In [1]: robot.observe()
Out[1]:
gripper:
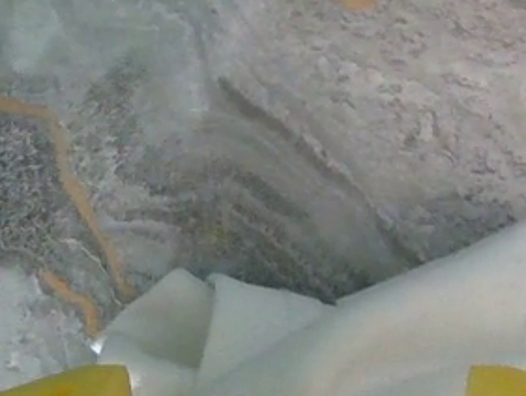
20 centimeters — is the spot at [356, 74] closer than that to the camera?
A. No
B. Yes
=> B. Yes
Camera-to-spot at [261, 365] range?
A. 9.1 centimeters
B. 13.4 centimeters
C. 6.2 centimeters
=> B. 13.4 centimeters
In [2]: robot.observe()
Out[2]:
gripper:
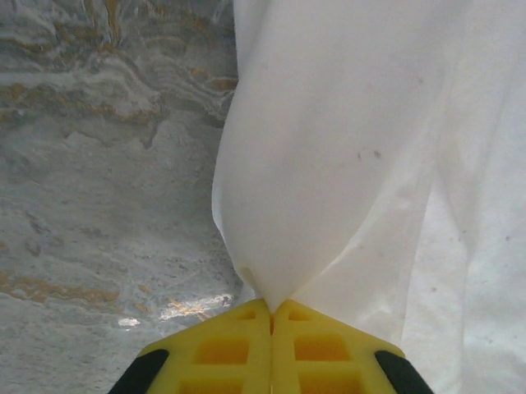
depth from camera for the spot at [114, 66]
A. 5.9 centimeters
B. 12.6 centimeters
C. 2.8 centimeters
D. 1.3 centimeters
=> B. 12.6 centimeters
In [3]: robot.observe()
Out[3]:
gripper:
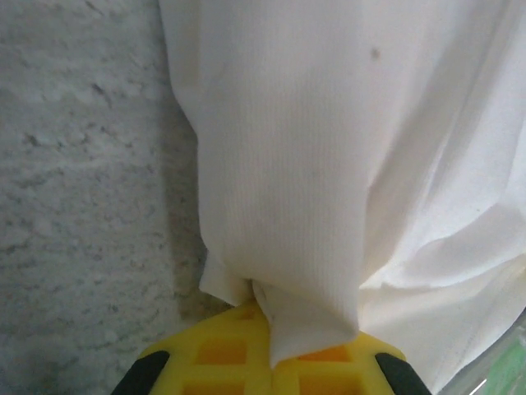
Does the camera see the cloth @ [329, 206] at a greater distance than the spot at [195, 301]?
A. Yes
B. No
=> B. No
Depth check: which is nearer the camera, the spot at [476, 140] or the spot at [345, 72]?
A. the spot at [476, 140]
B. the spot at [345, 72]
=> B. the spot at [345, 72]
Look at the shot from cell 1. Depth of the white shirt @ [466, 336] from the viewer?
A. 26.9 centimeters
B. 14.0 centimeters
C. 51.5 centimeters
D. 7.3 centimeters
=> B. 14.0 centimeters
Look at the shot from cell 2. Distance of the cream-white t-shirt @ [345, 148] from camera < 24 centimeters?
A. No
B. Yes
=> B. Yes
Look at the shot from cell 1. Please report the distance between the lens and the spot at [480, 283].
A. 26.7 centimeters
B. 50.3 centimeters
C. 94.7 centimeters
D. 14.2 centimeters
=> D. 14.2 centimeters
